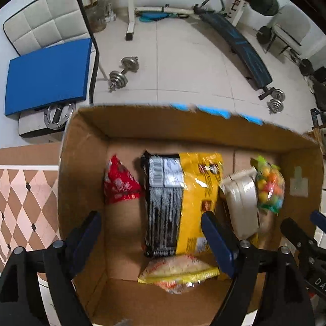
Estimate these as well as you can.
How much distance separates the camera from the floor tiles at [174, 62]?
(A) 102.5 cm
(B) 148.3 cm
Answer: (A) 102.5 cm
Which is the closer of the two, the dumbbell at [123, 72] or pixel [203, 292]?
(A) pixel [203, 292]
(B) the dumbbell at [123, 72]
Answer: (A) pixel [203, 292]
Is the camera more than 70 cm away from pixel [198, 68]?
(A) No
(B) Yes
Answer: (B) Yes
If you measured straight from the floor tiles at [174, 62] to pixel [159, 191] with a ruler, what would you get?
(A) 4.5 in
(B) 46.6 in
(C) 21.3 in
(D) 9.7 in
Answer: (B) 46.6 in
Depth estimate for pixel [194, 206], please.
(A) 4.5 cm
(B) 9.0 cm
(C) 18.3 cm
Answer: (C) 18.3 cm
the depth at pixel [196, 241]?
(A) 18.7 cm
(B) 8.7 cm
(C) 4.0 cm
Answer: (A) 18.7 cm
